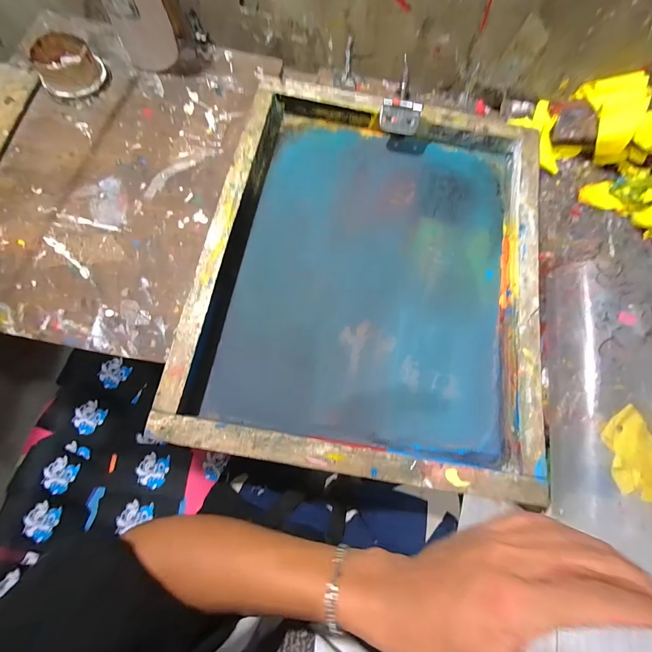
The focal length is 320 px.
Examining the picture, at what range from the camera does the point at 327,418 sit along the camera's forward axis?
41.1 cm

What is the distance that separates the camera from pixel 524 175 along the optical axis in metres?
0.491

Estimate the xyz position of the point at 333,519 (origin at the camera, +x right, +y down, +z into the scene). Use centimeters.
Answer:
(1.0, 25.7, 42.4)

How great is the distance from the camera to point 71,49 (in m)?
0.519

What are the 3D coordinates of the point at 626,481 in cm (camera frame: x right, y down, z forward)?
(38.0, 19.7, 40.4)

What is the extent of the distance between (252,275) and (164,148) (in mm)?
266

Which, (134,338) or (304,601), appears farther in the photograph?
(134,338)

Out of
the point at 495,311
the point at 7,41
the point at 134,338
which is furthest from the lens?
the point at 7,41

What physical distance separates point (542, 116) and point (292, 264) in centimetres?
50.9

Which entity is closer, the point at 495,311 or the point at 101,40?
the point at 495,311

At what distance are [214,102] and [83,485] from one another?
1047 mm

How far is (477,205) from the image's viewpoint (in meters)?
0.514

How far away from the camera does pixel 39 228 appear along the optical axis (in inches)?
17.82

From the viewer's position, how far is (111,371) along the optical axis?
100.9 cm

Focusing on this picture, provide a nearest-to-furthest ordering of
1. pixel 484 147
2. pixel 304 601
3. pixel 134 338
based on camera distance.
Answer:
pixel 304 601
pixel 134 338
pixel 484 147

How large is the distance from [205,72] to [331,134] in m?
0.251

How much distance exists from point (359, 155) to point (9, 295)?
543 mm

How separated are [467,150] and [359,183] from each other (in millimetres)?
202

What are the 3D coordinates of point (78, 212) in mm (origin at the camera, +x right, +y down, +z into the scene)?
(-362, -166, 468)

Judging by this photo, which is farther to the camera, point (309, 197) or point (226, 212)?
point (309, 197)

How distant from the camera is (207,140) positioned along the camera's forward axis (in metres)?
0.519

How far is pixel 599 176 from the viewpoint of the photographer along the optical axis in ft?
1.804

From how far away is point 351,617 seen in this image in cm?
20.5
